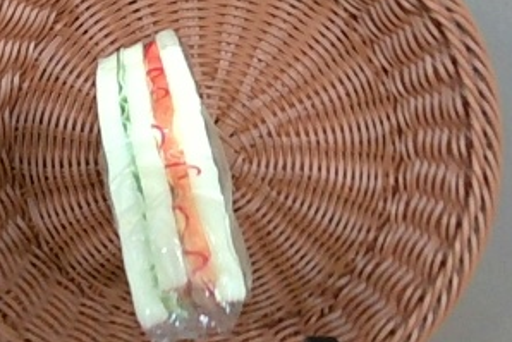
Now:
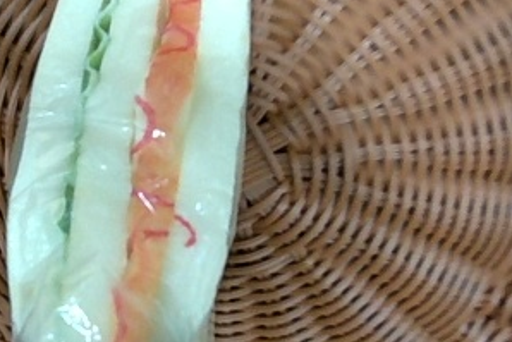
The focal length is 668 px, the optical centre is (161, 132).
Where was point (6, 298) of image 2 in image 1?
[110, 286]
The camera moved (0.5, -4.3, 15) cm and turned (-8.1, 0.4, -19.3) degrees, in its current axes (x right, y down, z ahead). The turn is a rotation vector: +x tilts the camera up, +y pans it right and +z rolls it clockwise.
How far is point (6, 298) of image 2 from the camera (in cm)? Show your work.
Same point in image 1: (110, 286)
Lens distortion: small
Corrected for the turn = (110, 286) rotated by (8.1, -0.4, 19.3) degrees = (75, 165)
Parallax in y = 165 - 298 = -133 px
Pixels from centre = 165 - 132 = 33 px
Depth = (focal length * move down - pixels from centre * move ahead) / parallax = (668 * (-4.3) - 33 * 15) / (-133) = (-2872.4 - 495) / (-133) = -3367.4 / (-133) = 25.3 cm
